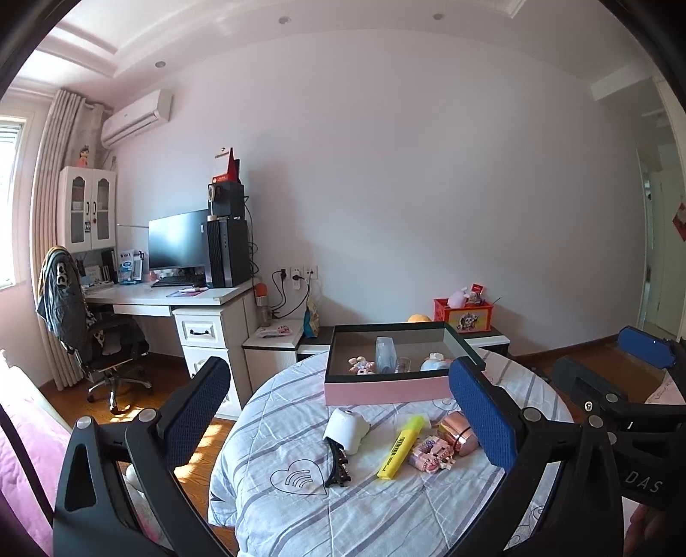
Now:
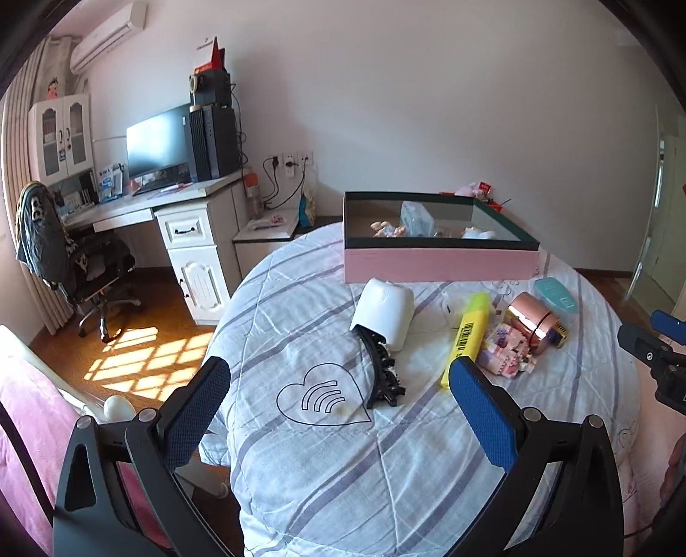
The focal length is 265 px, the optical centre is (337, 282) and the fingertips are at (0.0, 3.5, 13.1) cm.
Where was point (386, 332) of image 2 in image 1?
[344, 443]
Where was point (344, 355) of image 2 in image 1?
[316, 455]
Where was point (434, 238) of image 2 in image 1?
[394, 374]
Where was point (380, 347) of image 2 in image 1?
[339, 451]
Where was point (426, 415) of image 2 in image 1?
[362, 493]
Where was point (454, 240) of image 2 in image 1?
[410, 373]
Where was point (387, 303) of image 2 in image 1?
[345, 425]
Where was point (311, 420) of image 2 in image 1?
[290, 490]
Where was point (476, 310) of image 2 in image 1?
[410, 428]
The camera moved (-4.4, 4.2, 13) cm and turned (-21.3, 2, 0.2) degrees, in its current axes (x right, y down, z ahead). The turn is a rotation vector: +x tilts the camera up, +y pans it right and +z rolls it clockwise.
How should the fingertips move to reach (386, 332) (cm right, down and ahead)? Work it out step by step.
Same point in image 1: (344, 443)
Lens distortion: noticeable, but triangulation still works here
Corrected for the turn = (344, 443) rotated by (21.3, -2, -0.2) degrees = (335, 329)
Disparity in x = 335 - 386 = -51 px
Pixels from centre = 335 - 337 = -2 px
Depth = (focal length · move right - pixels from centre · move ahead) / disparity = (265 · (-4.4) - (-2) · 13) / (-51) = (-1166 - (-26)) / (-51) = -1140 / (-51) = 22.4 cm
Right of the camera = (x - centre x) · depth / focal length = (386 - 337) · 22.4 / 265 = 4.1 cm
Down from the camera = (y - centre y) · depth / focal length = (332 - 282) · 22.4 / 265 = 4.2 cm
Offset = (right, down, depth) - fingertips = (4.1, 4.2, 22.4) - (0.0, 3.5, 13.1) = (4.1, 0.7, 9.3) cm
Between the fingers? no
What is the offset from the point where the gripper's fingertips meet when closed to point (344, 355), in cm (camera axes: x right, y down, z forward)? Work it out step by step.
Same point in image 1: (316, 455)
Lens distortion: too large to triangulate
Depth ≈ 21.9 cm
Right of the camera ≈ 0.6 cm
Down from the camera ≈ 6.2 cm
Offset = (right, down, depth) - fingertips = (0.6, 6.2, 21.9) - (0.0, 3.5, 13.1) = (0.6, 2.7, 8.8) cm
Between the fingers? no
